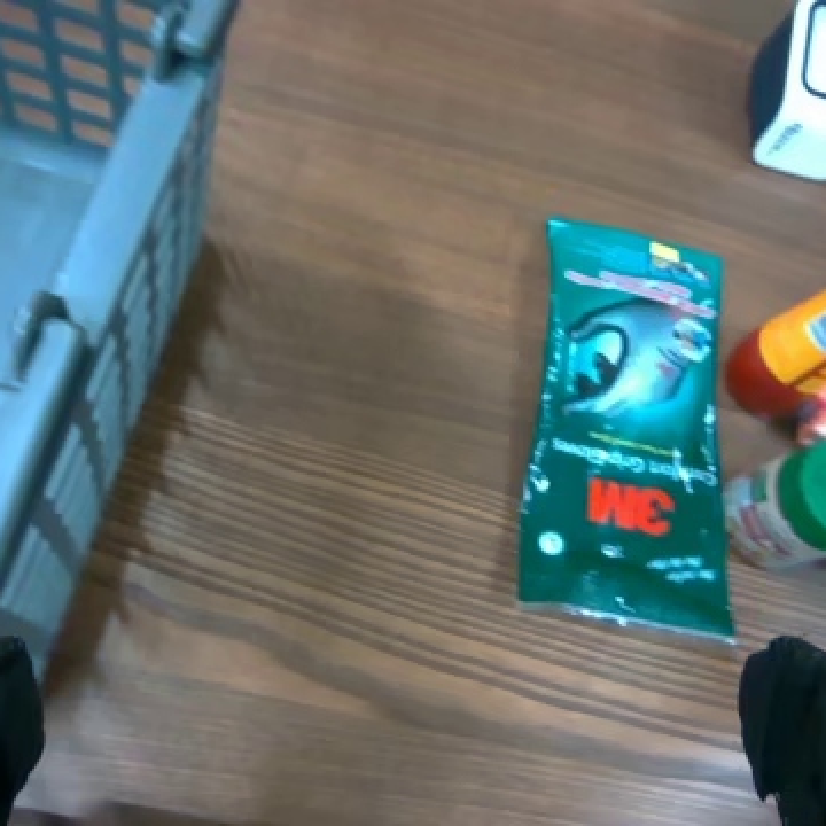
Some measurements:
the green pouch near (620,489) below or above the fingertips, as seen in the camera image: Above
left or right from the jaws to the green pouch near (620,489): Right
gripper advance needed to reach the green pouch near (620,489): 34.1 cm
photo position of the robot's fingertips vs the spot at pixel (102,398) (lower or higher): Lower
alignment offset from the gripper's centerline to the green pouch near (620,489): Right 14.1 cm, down 18.3 cm
